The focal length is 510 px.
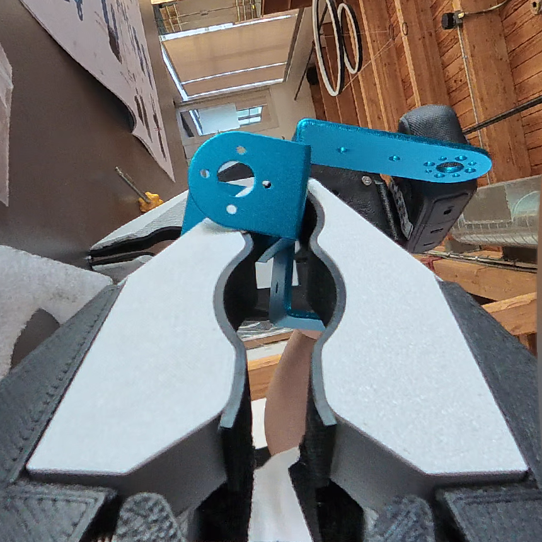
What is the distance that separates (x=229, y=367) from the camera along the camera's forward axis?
80 millimetres

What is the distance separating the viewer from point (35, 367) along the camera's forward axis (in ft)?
0.268

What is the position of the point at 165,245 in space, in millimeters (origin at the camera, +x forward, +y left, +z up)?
(297, 60, 17)

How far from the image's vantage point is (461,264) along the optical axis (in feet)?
13.774

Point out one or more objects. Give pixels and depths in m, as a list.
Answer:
- blue metal bracket [246, 191]: 0.120 m

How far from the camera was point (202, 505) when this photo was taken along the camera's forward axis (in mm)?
244

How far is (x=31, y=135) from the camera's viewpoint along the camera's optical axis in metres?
0.211

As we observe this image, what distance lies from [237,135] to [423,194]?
11.9 cm

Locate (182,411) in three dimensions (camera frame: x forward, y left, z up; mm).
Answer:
(74, 12, -19)

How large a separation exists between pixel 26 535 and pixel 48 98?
226mm

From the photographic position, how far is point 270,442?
0.377 metres

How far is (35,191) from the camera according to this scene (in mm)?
204

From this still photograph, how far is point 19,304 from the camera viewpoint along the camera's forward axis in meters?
0.145
